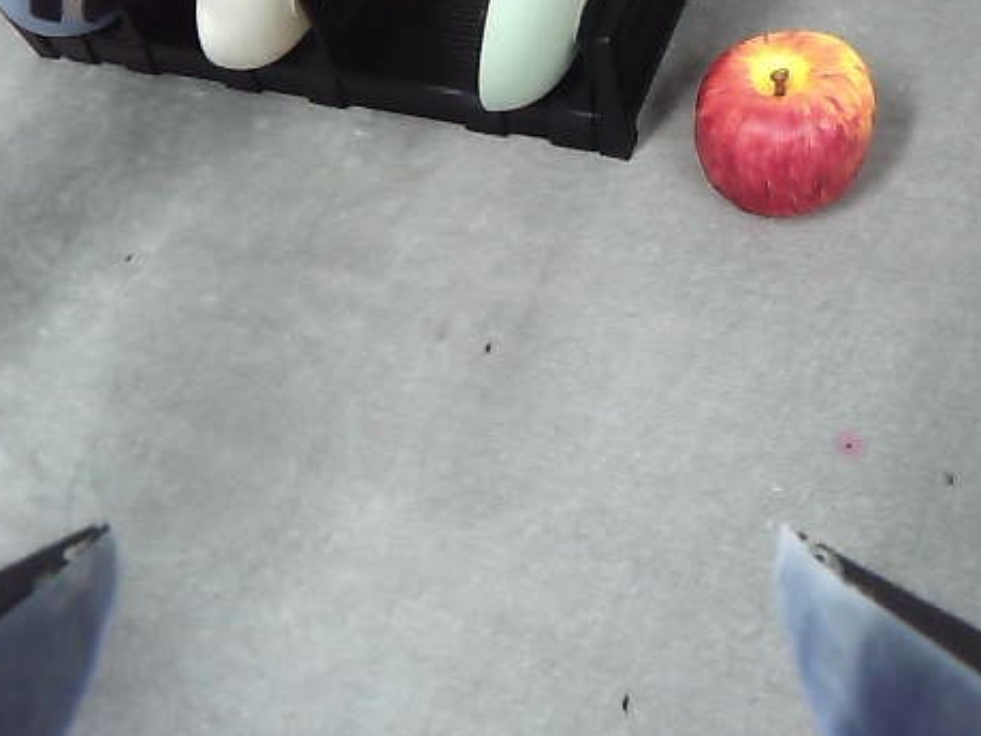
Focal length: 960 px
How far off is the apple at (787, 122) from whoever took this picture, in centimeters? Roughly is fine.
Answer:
38 cm
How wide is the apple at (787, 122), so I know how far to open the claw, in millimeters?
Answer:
68 mm
